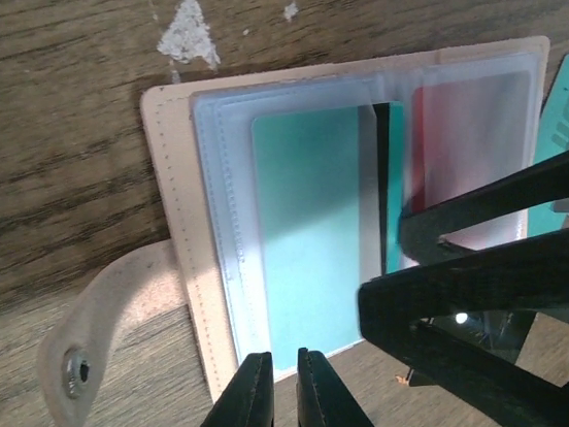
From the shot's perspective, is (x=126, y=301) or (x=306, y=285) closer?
(x=126, y=301)

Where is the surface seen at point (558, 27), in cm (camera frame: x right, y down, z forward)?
(11.6, -7.9, 17.3)

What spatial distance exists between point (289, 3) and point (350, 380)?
5.61 inches

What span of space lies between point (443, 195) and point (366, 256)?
0.134 feet

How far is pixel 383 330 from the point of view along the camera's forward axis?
0.319 feet

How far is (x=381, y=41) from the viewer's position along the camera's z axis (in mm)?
135

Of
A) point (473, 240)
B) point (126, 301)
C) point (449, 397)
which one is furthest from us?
point (449, 397)

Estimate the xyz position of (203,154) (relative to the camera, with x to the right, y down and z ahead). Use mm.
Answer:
(-22, -16, 111)

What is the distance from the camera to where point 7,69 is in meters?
0.091

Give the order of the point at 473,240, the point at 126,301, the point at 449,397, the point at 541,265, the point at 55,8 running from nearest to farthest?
the point at 541,265 → the point at 55,8 → the point at 126,301 → the point at 473,240 → the point at 449,397

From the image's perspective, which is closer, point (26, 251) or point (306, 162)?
point (26, 251)

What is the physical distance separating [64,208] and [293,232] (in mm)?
65

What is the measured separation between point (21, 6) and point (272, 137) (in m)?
0.066

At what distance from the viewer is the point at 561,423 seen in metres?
0.078

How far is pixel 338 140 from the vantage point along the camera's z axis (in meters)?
0.128

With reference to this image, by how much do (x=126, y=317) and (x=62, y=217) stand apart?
0.112 ft

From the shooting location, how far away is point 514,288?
75mm

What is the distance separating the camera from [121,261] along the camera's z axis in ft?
0.367

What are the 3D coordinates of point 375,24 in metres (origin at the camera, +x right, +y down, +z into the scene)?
(0.029, -0.061, 0.132)

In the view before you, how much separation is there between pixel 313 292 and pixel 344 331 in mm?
23

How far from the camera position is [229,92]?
0.111 m

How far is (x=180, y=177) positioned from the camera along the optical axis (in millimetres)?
110

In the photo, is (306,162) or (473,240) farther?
(473,240)
